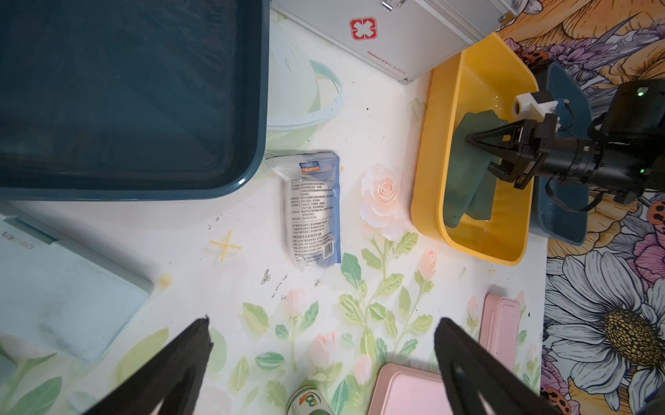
Sliding a ruler held flat across the picture from its top edge downward, which of the barcode or the red cross does the ruler reach first?
[1] the red cross [2] the barcode
[1]
If the camera pans steadily, which direction, right or left, makes the pale blue pencil case at (65, 298) drop out of view soonest?
[1] left [2] right
[2]
Which sideways direction, left or right, would bring the gripper nearer to the red cross as the camera sees it?
[1] left [2] right
[2]
